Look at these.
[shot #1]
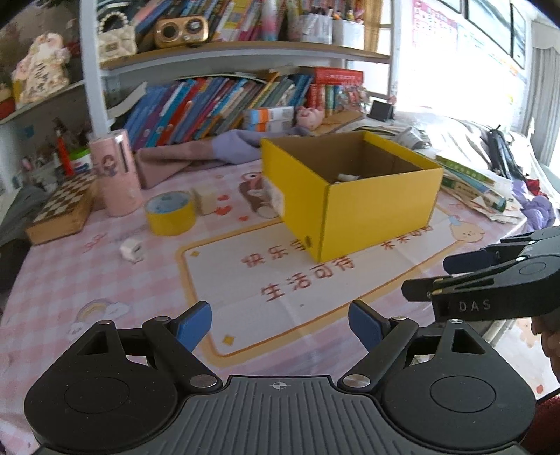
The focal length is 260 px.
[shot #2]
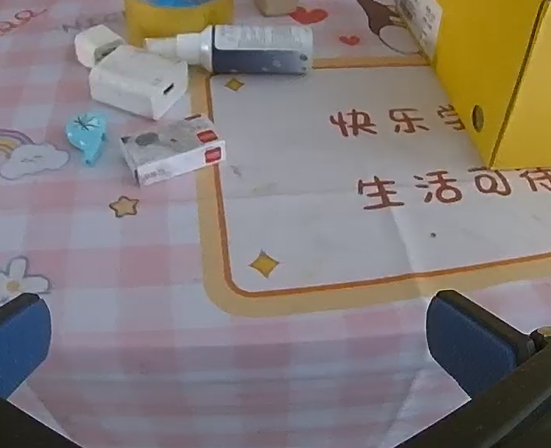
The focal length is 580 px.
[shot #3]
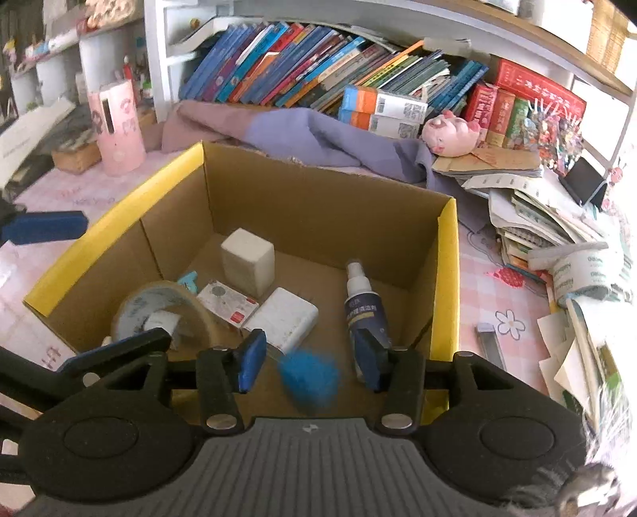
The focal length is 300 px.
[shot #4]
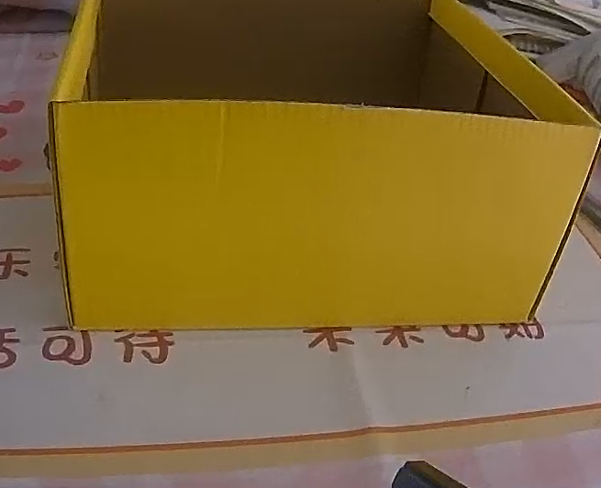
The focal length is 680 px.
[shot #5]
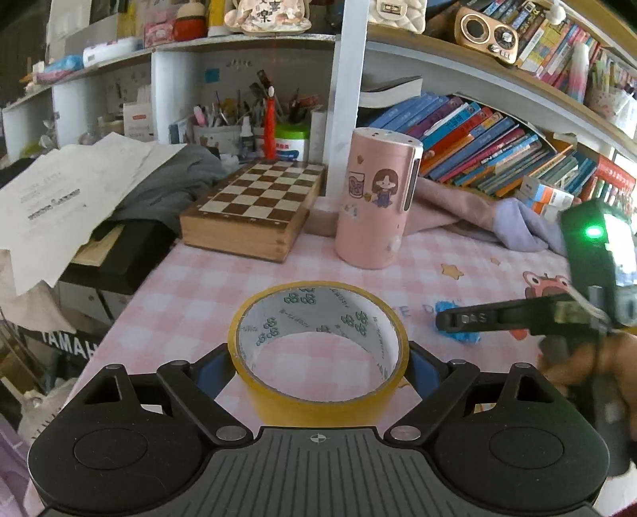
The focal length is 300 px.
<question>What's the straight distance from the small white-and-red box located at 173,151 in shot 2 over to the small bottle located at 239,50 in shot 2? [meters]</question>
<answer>around 0.102 m</answer>
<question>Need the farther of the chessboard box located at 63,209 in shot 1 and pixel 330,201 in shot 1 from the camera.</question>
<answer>the chessboard box located at 63,209 in shot 1</answer>
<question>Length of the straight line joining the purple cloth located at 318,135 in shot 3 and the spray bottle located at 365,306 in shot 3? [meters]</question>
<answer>around 0.340 m</answer>
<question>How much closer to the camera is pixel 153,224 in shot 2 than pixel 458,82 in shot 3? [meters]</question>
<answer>0.112 m</answer>
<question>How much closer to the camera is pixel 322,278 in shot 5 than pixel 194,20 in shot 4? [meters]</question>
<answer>0.091 m</answer>
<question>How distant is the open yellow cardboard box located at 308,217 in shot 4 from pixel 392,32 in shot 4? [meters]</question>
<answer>around 0.232 m</answer>
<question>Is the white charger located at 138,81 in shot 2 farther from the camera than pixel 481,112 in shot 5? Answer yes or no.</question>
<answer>no</answer>
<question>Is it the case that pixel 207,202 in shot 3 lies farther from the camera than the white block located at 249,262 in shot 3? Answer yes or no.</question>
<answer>yes</answer>
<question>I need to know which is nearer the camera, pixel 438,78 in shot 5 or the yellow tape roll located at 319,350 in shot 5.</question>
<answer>the yellow tape roll located at 319,350 in shot 5</answer>
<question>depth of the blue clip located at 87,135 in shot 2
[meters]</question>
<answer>around 0.335 m</answer>
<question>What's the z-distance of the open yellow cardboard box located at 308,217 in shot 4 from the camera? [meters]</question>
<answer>around 0.294 m</answer>
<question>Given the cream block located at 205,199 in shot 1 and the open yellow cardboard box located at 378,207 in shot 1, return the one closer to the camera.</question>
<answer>the open yellow cardboard box</answer>
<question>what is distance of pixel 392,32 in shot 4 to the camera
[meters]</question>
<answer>around 0.469 m</answer>
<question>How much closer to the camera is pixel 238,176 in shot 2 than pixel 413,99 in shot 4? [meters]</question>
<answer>0.169 m</answer>
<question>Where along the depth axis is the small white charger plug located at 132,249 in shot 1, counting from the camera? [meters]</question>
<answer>around 0.342 m</answer>
